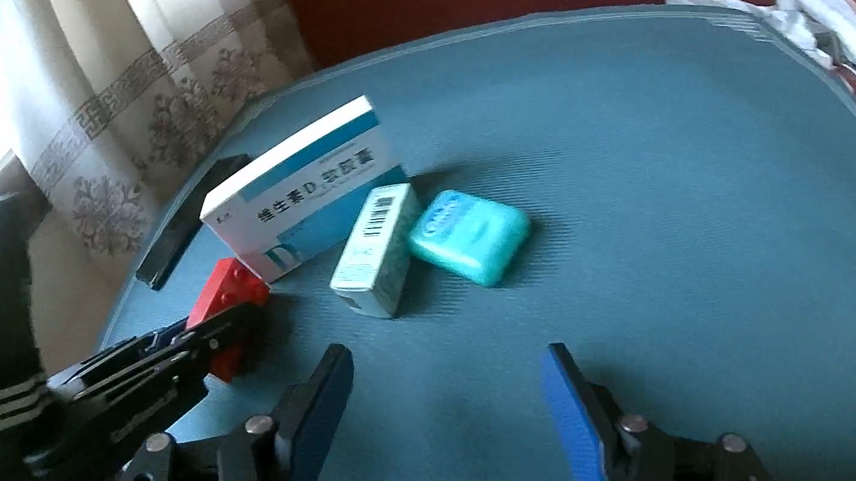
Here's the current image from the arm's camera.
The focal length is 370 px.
**From where this photo was taken, how far away is the teal worktop seen at 662,205 (cm)? Roughly is fine. Digits only.**
15

**What's the minimum gripper opening that fits around the small white carton seen at 377,251 (cm)? Roughly is fine. Digits only.**
3

**Measure the straight-line distance from the small white carton seen at 377,251 to the red brick seen at 227,293. (in cm) Roughly is fine. Digits only.**
9

**Is it the medicine box seen at 308,200 or the teal rounded case seen at 470,236 that's closer to the camera?**
teal rounded case

